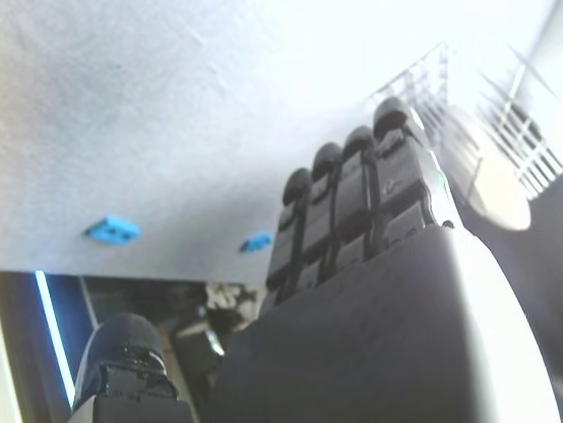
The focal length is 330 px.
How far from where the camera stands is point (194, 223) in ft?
1.308

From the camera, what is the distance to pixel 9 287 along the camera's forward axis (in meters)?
0.522

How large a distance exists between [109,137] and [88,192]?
0.062 meters

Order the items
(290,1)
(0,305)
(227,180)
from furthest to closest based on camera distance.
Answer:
(0,305) → (227,180) → (290,1)

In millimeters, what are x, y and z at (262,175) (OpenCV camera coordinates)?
(-21, -40, 378)

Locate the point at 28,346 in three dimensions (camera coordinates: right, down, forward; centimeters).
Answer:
(-36.3, 19.4, 48.4)

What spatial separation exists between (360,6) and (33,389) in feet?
1.930

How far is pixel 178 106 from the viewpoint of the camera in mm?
249

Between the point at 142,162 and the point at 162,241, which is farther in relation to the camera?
the point at 162,241

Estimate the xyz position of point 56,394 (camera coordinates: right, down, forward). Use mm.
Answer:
(-316, 256, 465)

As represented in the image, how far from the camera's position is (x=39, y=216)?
27.6 cm

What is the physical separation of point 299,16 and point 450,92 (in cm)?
26.3

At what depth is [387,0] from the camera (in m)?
0.254

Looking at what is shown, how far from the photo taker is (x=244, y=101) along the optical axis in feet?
0.896

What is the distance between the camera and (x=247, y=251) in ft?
1.819

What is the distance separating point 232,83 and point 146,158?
9.1 cm

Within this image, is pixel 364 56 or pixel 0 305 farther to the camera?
pixel 0 305

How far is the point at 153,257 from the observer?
42.1 cm

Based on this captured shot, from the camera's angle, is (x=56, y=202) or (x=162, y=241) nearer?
(x=56, y=202)

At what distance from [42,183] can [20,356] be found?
0.365m

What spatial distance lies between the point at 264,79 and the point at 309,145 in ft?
0.384

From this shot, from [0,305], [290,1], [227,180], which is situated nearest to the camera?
[290,1]

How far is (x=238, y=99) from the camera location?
269 mm
